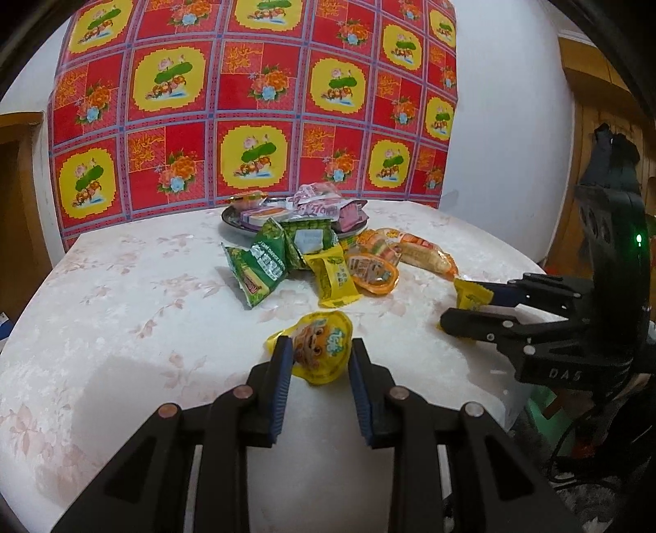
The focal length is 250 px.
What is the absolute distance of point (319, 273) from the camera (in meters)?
0.181

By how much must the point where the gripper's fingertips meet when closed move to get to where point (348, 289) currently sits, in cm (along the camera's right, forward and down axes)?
(2.2, 4.9, -2.7)

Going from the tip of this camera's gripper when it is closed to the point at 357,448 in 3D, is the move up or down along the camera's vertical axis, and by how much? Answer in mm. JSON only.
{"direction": "down", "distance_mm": 37}

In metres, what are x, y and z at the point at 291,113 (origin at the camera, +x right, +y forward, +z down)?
(-0.044, 0.357, -0.282)

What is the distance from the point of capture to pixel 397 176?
20.53 inches

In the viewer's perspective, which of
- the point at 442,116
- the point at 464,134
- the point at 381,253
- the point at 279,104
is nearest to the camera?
the point at 381,253

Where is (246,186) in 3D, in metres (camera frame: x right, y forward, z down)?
(-0.122, 0.393, -0.157)

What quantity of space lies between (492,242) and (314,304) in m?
0.313

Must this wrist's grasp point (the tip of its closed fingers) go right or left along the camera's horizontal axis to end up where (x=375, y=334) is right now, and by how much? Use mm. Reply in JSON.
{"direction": "right", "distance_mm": 36}

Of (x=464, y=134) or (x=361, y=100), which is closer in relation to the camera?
(x=361, y=100)

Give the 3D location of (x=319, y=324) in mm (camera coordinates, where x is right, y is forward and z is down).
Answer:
(1, 118, 22)

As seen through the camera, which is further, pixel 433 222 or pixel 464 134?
pixel 464 134

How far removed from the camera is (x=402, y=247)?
0.784 feet

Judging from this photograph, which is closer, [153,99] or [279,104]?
[153,99]

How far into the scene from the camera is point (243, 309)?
16.2 centimetres

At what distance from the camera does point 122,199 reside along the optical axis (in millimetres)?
298

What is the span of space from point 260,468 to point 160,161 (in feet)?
1.343

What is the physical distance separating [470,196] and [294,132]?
625 millimetres

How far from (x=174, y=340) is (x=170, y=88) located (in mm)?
371

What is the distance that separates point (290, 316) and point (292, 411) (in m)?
0.069

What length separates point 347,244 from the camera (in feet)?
0.710

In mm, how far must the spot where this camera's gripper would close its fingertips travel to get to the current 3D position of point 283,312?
42

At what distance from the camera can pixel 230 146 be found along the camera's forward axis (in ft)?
1.132

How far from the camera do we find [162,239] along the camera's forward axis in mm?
252

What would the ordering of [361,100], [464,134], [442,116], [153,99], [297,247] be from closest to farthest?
1. [297,247]
2. [153,99]
3. [361,100]
4. [442,116]
5. [464,134]

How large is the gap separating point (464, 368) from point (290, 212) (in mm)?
246

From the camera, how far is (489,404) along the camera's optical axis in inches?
4.09
